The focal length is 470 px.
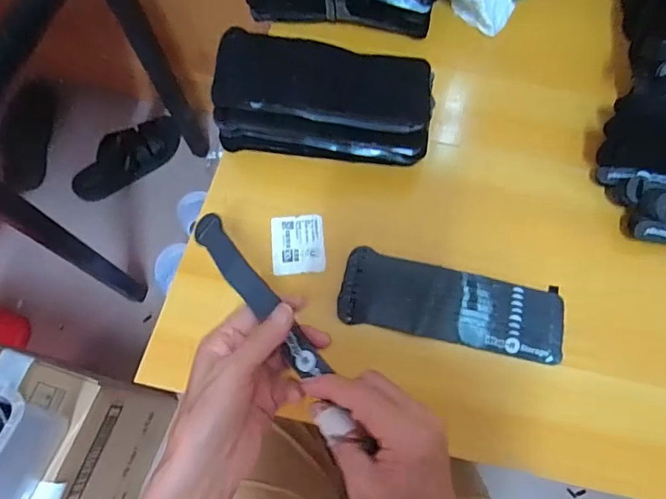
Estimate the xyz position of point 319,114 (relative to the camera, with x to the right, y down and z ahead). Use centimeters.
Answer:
(-1.2, -12.6, 44.2)

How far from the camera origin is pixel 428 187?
48.5cm

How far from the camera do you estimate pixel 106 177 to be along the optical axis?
1.060 m

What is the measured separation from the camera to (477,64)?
527mm

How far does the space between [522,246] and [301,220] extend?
0.220 meters

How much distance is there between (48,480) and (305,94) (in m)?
0.546

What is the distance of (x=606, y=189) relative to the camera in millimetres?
456

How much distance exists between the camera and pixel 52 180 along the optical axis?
41.25 inches

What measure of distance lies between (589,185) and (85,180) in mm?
981

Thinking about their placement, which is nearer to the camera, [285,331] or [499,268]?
[285,331]

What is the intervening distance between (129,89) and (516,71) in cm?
85.3

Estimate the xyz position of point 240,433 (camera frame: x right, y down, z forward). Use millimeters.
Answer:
(-55, 111, 284)

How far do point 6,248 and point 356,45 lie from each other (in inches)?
34.33

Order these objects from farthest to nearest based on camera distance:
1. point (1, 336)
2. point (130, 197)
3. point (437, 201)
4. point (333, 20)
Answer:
point (130, 197) > point (1, 336) > point (333, 20) > point (437, 201)

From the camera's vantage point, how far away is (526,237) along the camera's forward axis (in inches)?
17.97

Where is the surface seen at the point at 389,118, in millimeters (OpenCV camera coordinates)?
(55, -125, 446)

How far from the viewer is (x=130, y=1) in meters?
0.750

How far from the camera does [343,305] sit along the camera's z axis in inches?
16.50

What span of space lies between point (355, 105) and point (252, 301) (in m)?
0.217

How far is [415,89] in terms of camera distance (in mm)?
449

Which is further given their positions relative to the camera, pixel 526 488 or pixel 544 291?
pixel 526 488

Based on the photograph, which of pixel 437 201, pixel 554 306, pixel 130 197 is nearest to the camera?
pixel 554 306
